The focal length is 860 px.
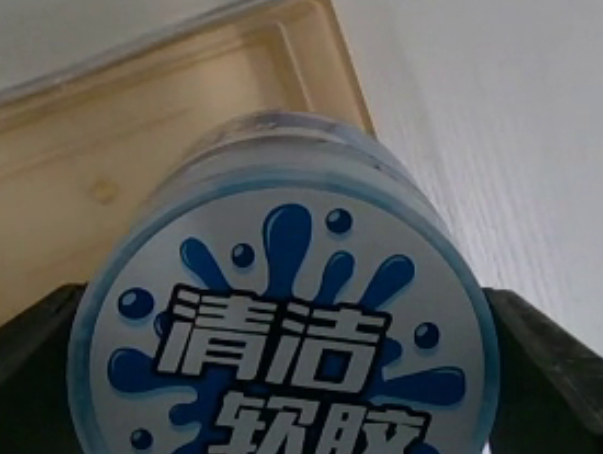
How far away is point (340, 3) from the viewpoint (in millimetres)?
293

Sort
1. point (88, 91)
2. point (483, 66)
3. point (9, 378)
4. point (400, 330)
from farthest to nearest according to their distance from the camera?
point (483, 66), point (88, 91), point (400, 330), point (9, 378)

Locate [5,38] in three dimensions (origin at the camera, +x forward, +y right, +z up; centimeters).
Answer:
(27.7, -9.5, 6.1)

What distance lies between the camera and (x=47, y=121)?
0.933 feet

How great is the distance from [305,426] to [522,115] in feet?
0.701

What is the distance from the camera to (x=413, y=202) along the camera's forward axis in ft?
0.407

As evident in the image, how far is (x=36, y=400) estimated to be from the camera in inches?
4.34

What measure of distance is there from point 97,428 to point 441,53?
0.213m

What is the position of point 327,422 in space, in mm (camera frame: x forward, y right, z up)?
(126, 4, -28)

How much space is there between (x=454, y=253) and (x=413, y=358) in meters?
0.016

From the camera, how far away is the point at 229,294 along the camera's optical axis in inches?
4.79

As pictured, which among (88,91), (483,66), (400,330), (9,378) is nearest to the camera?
(9,378)

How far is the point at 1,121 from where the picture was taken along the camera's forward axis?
28.2 centimetres

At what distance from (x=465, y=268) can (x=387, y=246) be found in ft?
0.039

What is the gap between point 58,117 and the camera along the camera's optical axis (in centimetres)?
28.4

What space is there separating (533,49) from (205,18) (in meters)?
0.119

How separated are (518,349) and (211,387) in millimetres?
44

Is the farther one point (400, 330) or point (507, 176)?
point (507, 176)

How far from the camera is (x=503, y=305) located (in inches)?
5.13

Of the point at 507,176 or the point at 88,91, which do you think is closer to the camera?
the point at 88,91

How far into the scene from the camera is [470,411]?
126 millimetres

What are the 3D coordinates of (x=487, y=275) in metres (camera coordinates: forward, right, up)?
(0.320, 0.070, -0.018)
